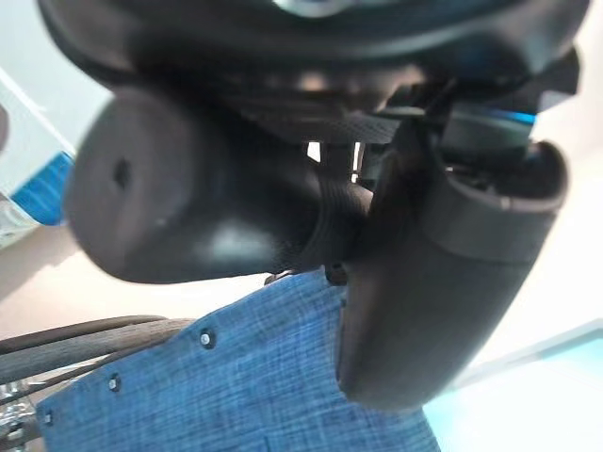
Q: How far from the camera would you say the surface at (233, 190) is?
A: ~4.8 cm
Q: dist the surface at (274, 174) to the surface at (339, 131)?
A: ~3.2 cm
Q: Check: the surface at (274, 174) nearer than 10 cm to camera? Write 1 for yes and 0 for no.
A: 1
